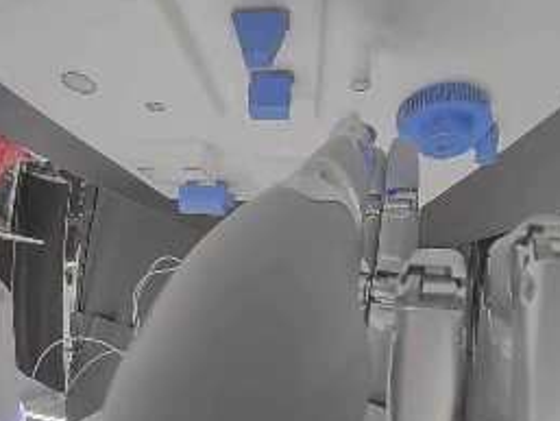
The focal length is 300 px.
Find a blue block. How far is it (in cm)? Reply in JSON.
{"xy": [271, 90], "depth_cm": 14.5}
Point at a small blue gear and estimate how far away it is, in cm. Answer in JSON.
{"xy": [452, 118], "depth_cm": 16.0}
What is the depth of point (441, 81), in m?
0.154
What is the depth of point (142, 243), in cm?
123.3
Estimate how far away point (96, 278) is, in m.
1.282
